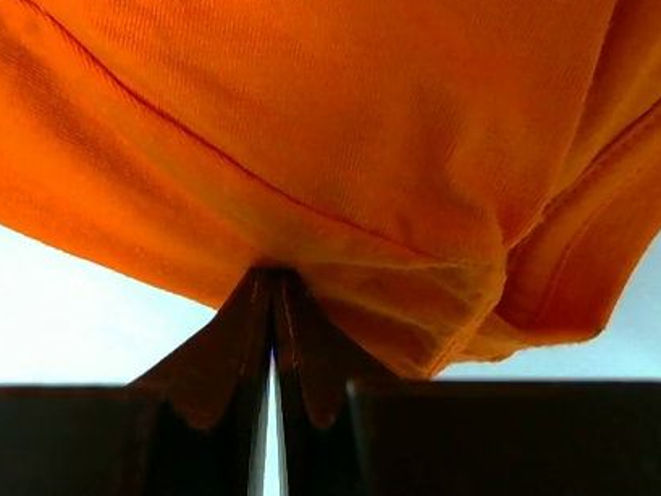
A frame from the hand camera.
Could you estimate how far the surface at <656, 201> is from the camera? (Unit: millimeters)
Estimated at 127 mm.
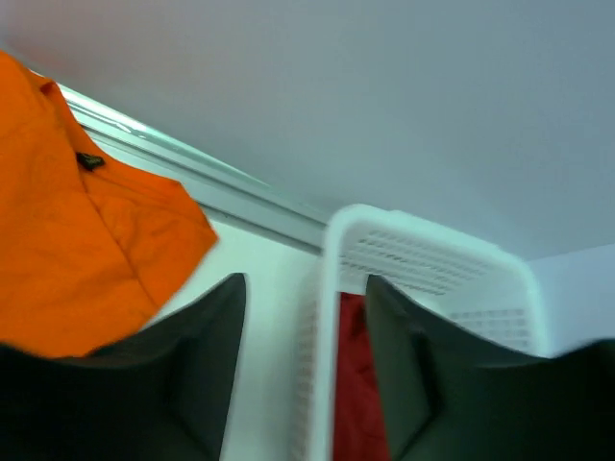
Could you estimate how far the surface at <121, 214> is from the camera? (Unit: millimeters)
Estimated at 284 mm.
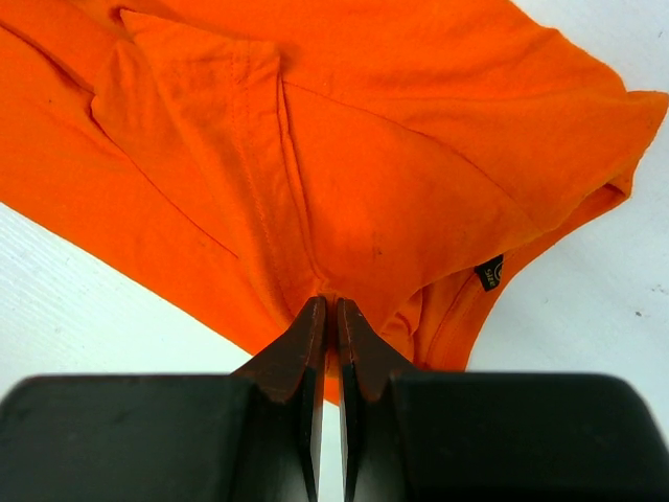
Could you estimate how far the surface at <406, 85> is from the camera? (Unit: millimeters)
Estimated at 188 mm.
